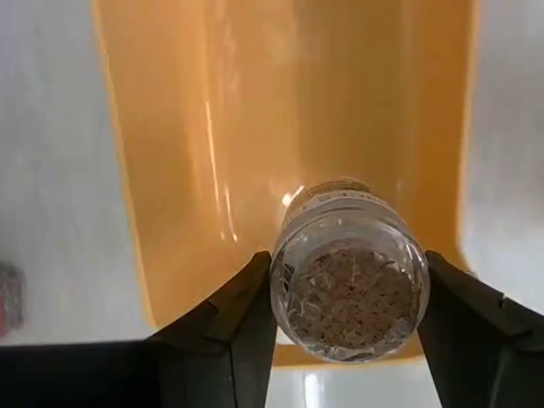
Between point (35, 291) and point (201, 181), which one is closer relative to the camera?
point (201, 181)

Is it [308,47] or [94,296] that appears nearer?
[308,47]

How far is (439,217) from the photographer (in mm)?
186

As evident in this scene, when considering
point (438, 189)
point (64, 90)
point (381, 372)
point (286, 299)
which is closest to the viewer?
point (286, 299)

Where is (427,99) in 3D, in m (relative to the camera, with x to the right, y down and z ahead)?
(0.083, -0.056, 0.188)

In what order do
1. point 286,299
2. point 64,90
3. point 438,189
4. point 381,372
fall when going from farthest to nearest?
point 381,372 → point 64,90 → point 438,189 → point 286,299

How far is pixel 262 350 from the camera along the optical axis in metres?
0.081

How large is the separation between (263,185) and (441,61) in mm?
116

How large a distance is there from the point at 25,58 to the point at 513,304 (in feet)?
0.830

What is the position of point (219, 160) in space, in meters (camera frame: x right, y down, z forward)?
(-0.029, -0.025, 0.213)

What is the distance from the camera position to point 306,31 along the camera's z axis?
0.194 metres

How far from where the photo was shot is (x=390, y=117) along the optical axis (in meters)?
0.202

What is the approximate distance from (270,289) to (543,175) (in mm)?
207

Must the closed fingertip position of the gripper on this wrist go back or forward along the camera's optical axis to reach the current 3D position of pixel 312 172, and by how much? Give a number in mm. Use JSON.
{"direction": "forward", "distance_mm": 107}

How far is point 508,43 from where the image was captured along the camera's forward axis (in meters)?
0.189

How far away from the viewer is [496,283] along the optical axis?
22.7 cm

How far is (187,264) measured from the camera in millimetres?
180

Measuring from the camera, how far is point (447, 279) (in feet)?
0.262

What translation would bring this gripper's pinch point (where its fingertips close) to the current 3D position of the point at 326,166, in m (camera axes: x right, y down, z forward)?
(0.010, -0.041, 0.105)

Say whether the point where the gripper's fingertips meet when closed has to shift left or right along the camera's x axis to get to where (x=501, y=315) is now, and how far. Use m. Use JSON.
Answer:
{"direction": "right", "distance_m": 0.019}

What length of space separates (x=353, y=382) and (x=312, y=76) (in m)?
0.206

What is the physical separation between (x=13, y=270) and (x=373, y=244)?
0.245m

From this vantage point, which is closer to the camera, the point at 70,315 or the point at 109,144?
the point at 109,144

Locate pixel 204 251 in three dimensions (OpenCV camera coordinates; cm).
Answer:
(-3.5, 2.5, 19.8)

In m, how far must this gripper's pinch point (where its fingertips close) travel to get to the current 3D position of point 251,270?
0.031

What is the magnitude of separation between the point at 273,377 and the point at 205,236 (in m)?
0.124

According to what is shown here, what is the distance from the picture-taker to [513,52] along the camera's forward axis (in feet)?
0.624
